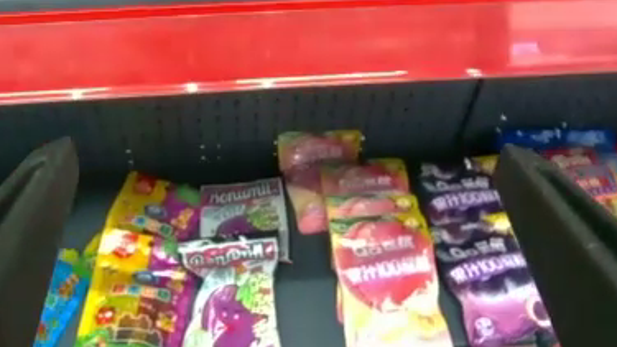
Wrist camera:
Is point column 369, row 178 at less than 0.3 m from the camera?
no
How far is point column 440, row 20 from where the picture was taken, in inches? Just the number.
10.3
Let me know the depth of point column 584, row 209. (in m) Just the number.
0.110
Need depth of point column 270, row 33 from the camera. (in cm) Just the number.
24.8
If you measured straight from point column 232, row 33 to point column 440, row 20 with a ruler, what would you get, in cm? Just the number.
9.6
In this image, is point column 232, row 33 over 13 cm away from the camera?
yes
